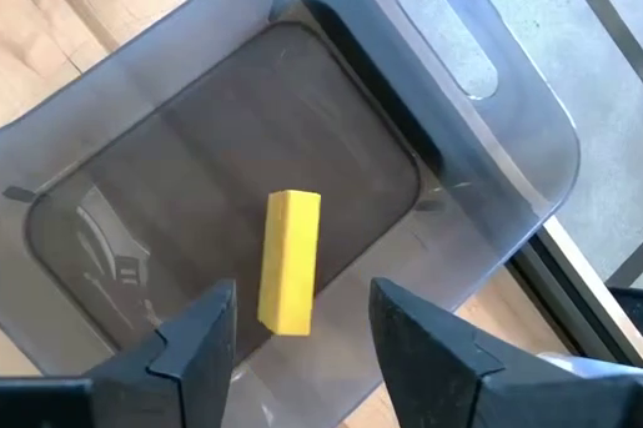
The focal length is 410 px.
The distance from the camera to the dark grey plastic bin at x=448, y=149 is 198 millimetres.
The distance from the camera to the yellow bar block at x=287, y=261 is 171 millimetres.
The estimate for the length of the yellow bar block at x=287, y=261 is 61 millimetres.
